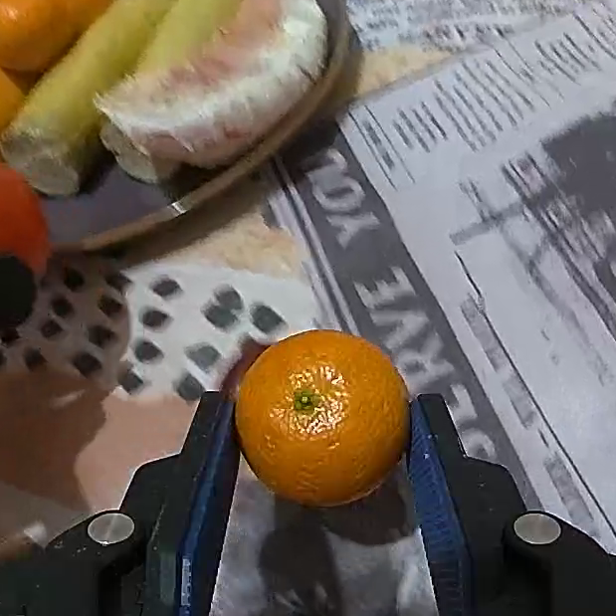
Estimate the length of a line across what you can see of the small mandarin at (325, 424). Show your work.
Physical size ≈ 3.3 cm
Opposite edges: (299, 333), (349, 502)
Size in pixels = sqrt((349 - 299)^2 + (502 - 333)^2) = 176 px
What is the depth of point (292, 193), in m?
0.20
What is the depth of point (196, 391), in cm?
17.3
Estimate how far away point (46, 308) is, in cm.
19.8
